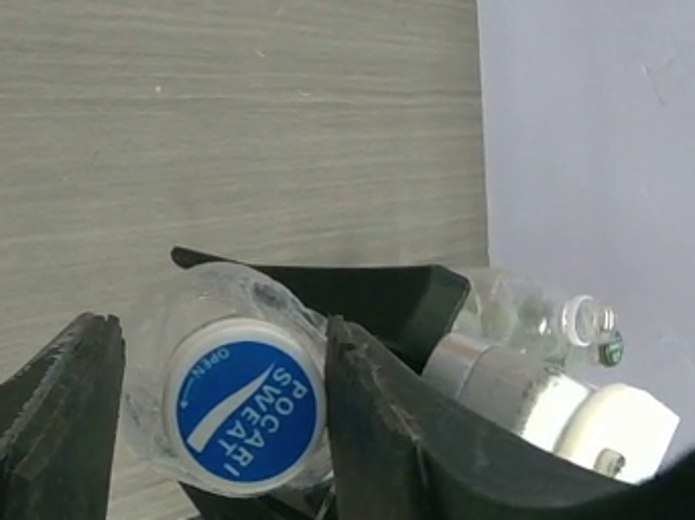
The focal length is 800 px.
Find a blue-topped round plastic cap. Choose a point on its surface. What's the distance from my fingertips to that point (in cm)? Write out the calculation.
Where the fingertips would meet: at (219, 341), depth ≈ 14.9 cm
Blue-topped round plastic cap: at (242, 386), depth ≈ 13.9 cm
Forward = object depth − fingertip depth = 13.9 − 14.9 = -1.0 cm
Right of the fingertips ≈ 0.4 cm
Down from the fingertips ≈ 0.7 cm
Straight-line distance = √(forward² + right² + down²) = √((-1.0)² + 0.4² + 0.7²) = 1.3 cm
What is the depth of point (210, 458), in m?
0.14
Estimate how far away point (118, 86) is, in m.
0.51
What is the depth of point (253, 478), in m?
0.14
